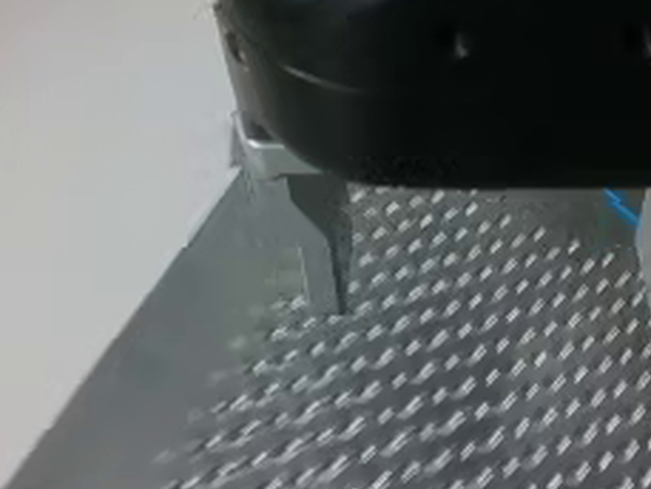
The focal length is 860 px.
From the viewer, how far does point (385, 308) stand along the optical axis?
1.380ft

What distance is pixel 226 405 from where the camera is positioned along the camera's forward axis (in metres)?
0.380

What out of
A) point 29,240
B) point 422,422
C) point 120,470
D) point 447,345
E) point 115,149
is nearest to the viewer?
point 120,470

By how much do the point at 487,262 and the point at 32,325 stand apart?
221 mm

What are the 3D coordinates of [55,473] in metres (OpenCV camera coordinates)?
(-0.105, 0.090, 0.355)

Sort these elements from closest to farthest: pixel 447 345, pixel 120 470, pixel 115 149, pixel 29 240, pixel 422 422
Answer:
pixel 120 470 < pixel 422 422 < pixel 447 345 < pixel 29 240 < pixel 115 149

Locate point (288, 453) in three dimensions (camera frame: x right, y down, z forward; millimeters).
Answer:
(-15, 88, 367)

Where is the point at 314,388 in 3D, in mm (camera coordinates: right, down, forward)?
(-5, 64, 389)

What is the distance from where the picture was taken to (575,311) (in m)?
0.429

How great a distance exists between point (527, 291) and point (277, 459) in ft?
0.513

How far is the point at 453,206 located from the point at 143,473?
0.214 meters

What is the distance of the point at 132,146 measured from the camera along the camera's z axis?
1.663 ft

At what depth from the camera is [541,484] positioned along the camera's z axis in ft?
1.198

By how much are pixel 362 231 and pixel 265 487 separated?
5.89 inches

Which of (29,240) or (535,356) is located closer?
(535,356)

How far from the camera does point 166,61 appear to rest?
56.2 cm

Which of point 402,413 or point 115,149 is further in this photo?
point 115,149

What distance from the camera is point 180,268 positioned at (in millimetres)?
428

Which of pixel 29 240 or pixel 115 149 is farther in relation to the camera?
pixel 115 149

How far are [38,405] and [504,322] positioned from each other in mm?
214

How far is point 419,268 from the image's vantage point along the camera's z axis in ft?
1.449

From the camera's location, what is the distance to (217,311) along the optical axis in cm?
41.3

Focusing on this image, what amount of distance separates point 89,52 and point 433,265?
0.267 meters
